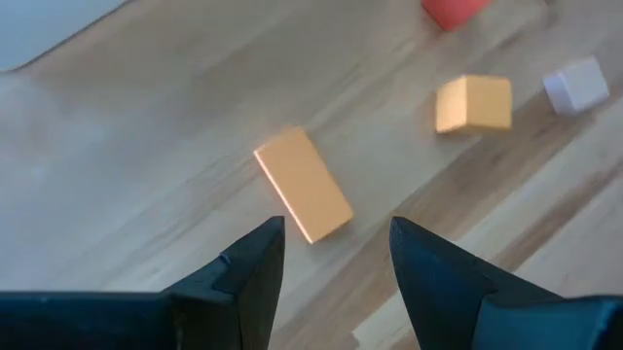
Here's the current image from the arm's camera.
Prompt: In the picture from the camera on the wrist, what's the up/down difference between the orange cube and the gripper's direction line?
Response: Viewed through the wrist-mounted camera, the orange cube is displaced vertically from the gripper's boresight by 34mm up.

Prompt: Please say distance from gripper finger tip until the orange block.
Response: The orange block is located 70mm from the end effector's fingertips.

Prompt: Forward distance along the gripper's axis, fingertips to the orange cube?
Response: The fingertips would draw level with the orange cube after a forward move of 87mm.

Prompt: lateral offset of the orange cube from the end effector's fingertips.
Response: Lining my fingers up with the orange cube takes a sideways move of 80mm right.

